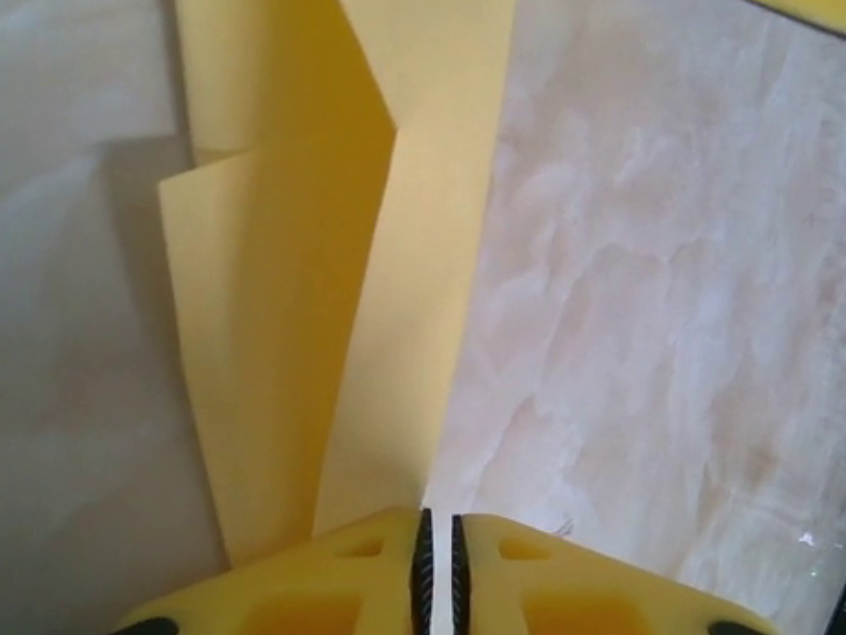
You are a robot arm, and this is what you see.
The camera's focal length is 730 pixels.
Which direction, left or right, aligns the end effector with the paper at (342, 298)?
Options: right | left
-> left
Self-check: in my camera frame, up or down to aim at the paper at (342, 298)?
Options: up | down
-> up
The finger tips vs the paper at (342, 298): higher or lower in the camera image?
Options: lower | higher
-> lower
